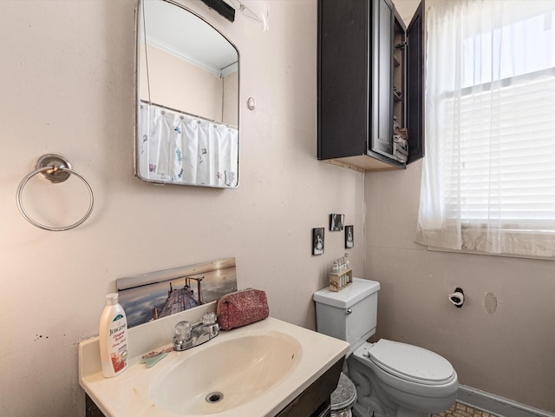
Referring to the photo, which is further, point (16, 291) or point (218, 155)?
point (218, 155)

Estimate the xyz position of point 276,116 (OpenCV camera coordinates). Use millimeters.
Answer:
(-6, -449, 1368)

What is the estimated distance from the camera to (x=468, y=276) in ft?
5.68

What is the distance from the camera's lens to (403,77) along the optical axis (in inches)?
71.2

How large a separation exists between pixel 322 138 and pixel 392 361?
1235mm

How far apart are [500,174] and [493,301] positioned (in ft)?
2.45

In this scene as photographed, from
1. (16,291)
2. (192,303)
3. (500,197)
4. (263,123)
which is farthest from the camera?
(500,197)

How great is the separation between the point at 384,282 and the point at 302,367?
1.45m

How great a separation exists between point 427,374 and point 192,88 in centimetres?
160

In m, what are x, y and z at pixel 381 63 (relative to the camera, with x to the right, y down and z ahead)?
(0.56, -0.78, 1.51)

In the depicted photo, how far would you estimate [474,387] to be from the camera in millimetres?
1723

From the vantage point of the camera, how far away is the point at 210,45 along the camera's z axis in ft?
3.45

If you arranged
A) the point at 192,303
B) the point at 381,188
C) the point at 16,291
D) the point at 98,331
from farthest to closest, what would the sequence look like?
the point at 381,188
the point at 192,303
the point at 98,331
the point at 16,291

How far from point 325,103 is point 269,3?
55 cm

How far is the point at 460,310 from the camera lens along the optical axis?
1.76 metres

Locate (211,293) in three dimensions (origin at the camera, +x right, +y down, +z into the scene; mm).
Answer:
(-251, 320, 1055)

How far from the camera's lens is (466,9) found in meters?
1.65

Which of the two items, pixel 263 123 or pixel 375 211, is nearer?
pixel 263 123

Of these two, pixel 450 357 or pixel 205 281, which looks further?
pixel 450 357

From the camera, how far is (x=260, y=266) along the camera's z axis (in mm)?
1279

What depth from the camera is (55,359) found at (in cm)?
71

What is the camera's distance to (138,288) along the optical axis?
855mm

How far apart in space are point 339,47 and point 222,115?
874mm
